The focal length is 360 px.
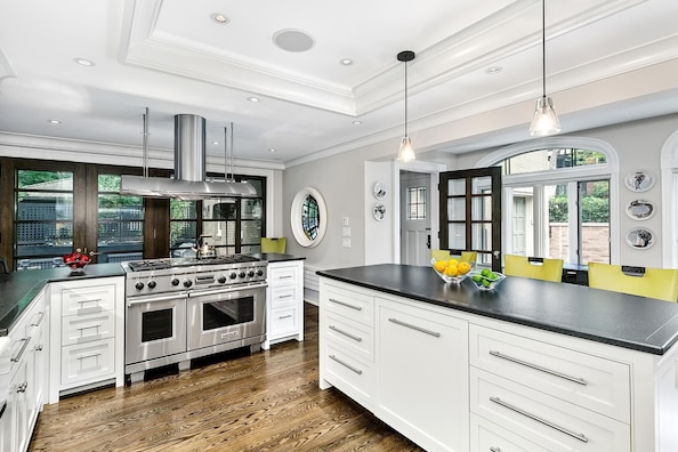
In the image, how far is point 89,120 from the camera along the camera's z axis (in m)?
3.79

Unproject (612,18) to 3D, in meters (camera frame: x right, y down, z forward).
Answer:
(1.49, -1.13, 1.94)

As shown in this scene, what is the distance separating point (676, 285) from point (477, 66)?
6.08ft

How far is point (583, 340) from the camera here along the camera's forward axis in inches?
53.0

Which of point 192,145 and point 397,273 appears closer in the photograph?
point 397,273

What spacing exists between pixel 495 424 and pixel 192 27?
2.81 metres

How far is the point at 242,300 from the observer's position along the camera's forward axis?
3631 millimetres

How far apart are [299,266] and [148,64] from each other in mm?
2366

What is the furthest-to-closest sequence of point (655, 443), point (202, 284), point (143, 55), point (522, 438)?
point (202, 284) → point (143, 55) → point (522, 438) → point (655, 443)

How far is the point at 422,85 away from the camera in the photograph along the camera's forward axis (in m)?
2.87

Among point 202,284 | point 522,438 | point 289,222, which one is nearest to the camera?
point 522,438

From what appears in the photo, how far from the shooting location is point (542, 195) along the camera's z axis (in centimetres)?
492

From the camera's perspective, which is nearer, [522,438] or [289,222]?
[522,438]

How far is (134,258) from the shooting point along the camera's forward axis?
532 centimetres

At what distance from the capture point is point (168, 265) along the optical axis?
10.9 feet

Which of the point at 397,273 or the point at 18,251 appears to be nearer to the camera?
the point at 397,273

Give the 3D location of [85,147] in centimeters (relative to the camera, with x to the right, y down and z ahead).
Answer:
(-339, -104, 484)

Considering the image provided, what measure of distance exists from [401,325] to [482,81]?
198 centimetres

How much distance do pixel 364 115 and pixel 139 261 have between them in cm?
264

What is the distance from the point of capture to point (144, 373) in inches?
123

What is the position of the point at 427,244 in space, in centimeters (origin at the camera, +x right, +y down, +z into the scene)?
(142, 30, 574)

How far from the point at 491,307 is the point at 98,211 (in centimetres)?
527

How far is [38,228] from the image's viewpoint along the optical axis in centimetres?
468
